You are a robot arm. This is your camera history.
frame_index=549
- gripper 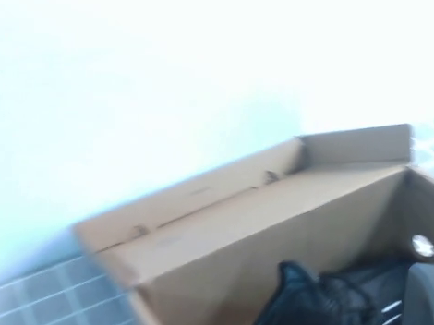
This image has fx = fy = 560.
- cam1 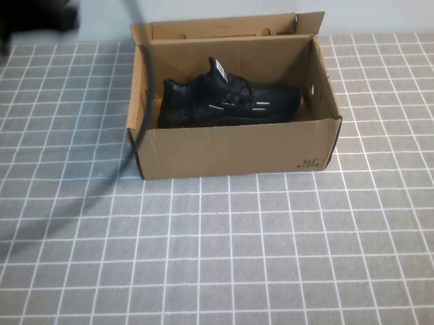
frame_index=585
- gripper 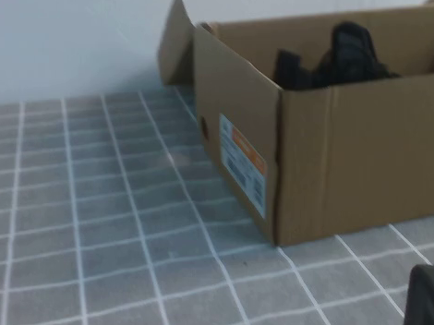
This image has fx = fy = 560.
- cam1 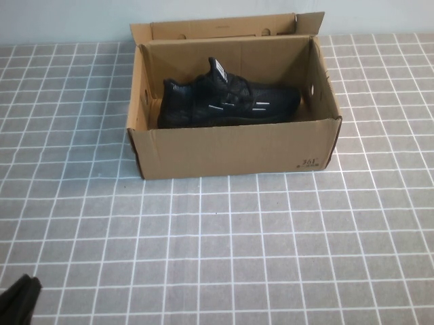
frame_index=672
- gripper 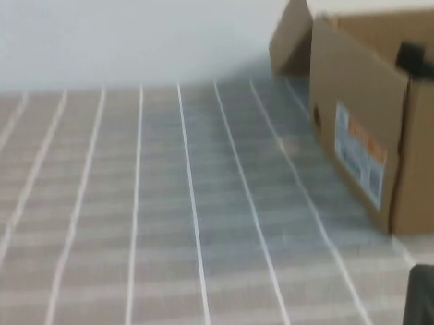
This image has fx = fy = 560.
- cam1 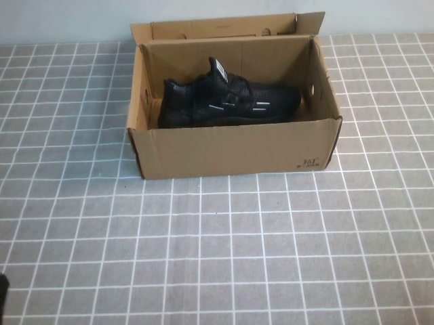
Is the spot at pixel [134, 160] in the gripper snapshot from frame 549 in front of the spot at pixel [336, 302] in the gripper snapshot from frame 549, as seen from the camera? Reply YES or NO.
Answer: NO
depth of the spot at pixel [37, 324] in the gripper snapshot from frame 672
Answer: 34.8 cm
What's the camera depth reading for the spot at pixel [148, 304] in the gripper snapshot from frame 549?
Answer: 47.0 cm
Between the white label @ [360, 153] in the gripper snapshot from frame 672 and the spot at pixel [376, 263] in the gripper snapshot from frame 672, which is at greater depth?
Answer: the white label @ [360, 153] in the gripper snapshot from frame 672
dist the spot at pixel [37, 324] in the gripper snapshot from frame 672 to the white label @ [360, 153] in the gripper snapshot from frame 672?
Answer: 26.8 cm
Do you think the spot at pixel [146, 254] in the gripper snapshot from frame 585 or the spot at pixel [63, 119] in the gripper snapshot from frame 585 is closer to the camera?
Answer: the spot at pixel [146, 254] in the gripper snapshot from frame 585
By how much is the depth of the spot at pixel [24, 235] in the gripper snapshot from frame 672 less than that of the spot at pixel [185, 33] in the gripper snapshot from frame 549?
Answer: 13.9 cm
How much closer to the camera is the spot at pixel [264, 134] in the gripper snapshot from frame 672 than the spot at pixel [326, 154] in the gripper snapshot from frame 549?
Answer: 10.2 cm
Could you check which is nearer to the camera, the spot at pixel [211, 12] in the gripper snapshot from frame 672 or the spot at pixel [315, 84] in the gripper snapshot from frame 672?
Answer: the spot at pixel [315, 84] in the gripper snapshot from frame 672
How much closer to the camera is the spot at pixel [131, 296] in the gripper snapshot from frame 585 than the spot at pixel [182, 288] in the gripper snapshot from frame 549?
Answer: 10.5 cm
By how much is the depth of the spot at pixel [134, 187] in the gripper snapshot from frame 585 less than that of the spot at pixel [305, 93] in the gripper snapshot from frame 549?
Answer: 19.5 cm
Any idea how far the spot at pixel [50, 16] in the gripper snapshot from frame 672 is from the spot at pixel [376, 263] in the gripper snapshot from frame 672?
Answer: 50.0 cm
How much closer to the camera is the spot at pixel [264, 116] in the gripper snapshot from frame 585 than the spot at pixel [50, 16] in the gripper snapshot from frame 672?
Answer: 30.0 cm
